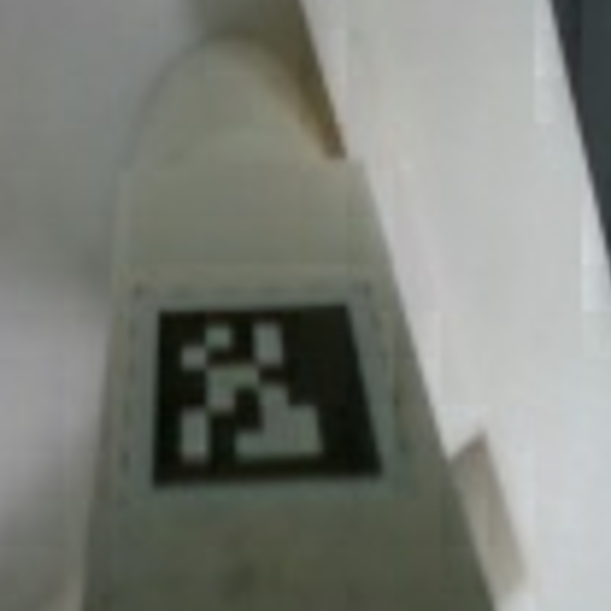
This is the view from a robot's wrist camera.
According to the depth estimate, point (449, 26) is 12.0cm from the camera.
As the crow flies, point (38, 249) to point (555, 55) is 8.0cm.
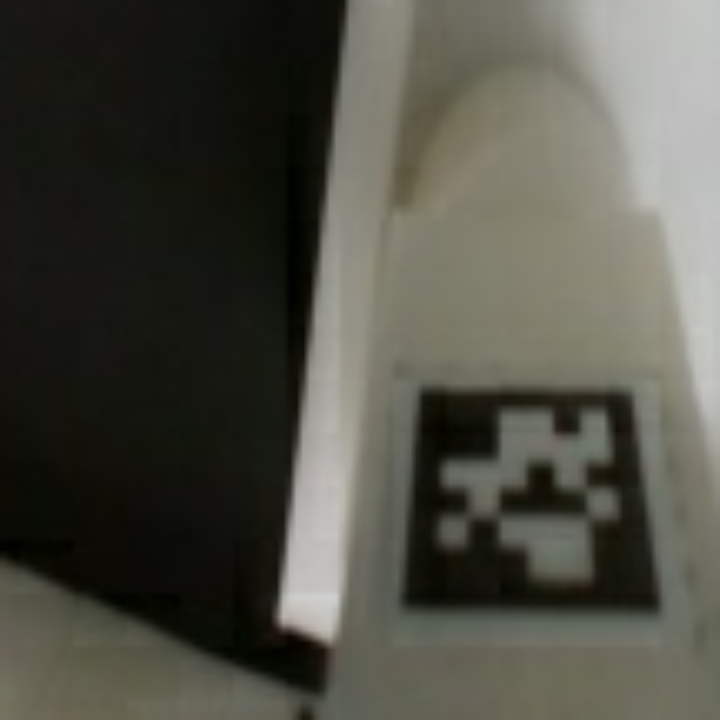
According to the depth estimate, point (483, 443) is 8.7cm from the camera.
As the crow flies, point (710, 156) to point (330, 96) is 5.5cm.
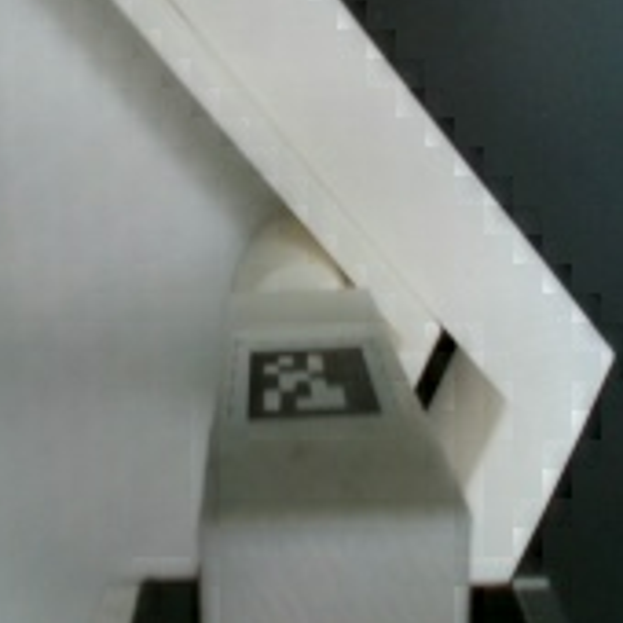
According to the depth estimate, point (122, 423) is 16.7cm from the camera.
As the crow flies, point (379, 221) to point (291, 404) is 6.0cm.
